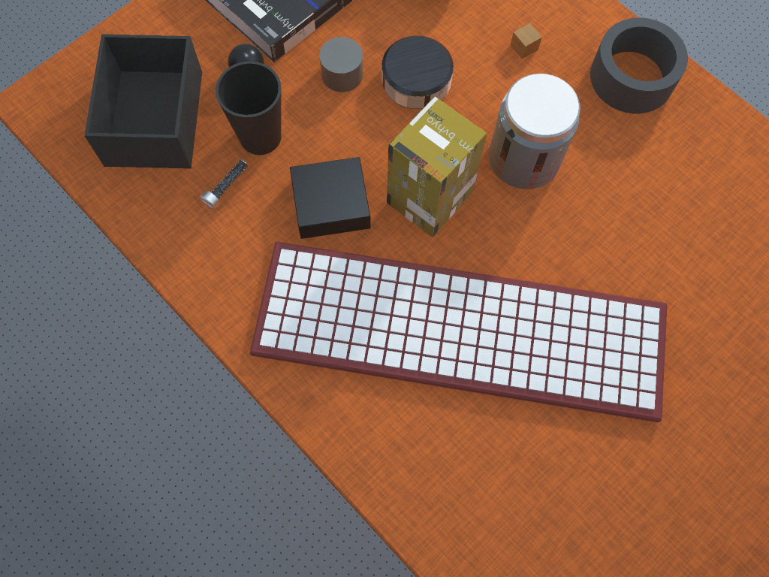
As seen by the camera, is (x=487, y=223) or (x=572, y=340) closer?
(x=572, y=340)

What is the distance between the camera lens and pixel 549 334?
0.862 m

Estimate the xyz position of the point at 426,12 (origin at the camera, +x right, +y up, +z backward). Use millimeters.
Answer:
(53, 348, -1024)

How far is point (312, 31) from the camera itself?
39.73 inches

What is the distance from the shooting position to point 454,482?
2.704 ft

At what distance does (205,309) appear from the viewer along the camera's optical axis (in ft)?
2.904

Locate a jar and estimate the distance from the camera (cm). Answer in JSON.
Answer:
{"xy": [534, 131], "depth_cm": 83.3}

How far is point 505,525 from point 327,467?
7.42 inches

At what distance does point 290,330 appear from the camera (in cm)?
86.0

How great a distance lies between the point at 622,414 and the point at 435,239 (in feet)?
0.905

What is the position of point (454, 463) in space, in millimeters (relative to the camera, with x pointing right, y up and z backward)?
(72, -179, -831)

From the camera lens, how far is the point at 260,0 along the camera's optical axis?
98.8 cm

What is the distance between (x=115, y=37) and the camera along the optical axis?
92.4 centimetres

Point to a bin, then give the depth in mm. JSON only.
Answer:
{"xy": [144, 101], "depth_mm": 971}

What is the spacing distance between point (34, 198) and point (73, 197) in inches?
38.56

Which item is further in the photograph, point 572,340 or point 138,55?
point 138,55

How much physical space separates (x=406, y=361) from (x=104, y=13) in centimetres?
153.2

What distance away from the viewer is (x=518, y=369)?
849 mm

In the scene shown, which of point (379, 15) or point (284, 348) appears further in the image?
point (379, 15)
